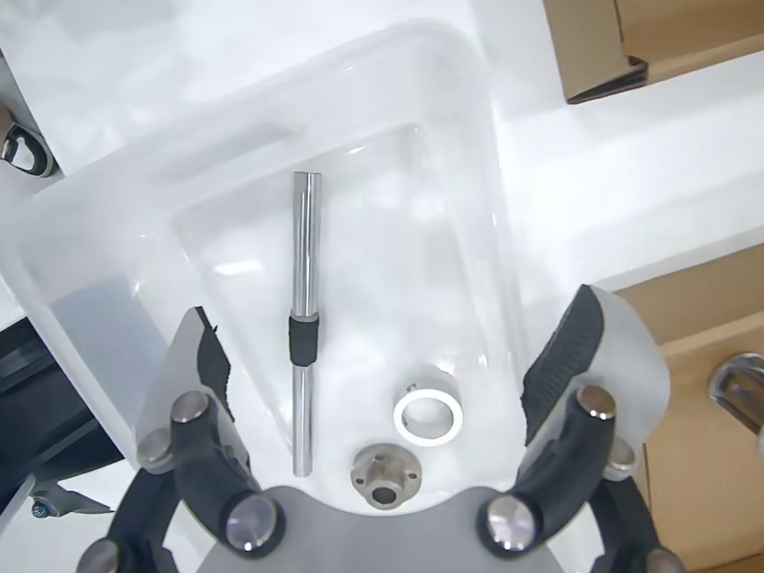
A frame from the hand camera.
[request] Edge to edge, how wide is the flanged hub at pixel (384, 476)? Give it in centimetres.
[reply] 4.7
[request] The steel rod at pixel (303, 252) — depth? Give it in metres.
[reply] 0.225
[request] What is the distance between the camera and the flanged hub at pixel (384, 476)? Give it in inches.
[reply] 10.1
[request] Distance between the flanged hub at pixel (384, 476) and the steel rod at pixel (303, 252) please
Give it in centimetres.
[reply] 17.6
